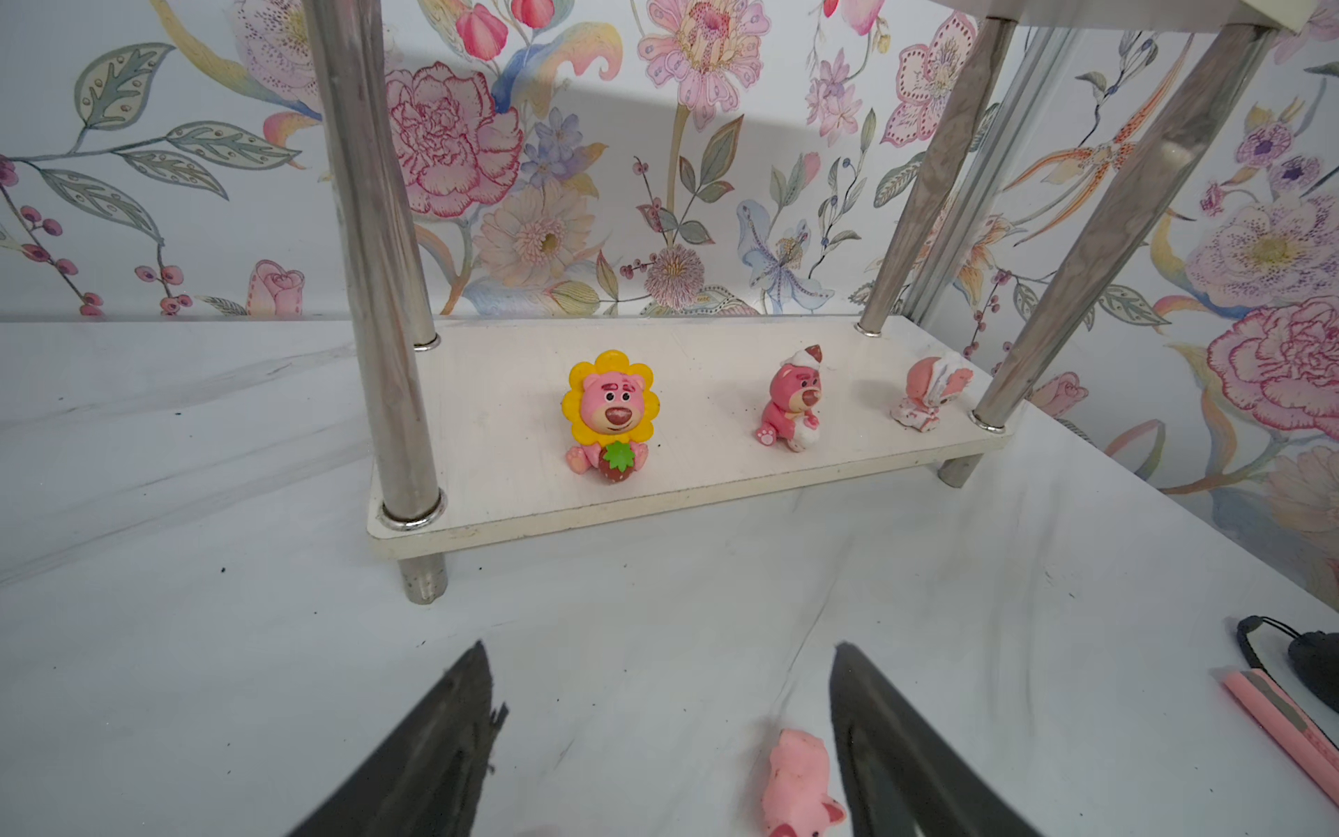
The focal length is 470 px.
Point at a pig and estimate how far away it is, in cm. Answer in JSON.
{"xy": [797, 388], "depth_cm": 31.6}
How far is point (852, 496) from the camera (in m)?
0.414
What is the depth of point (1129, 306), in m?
0.589
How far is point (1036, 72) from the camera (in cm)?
64.3
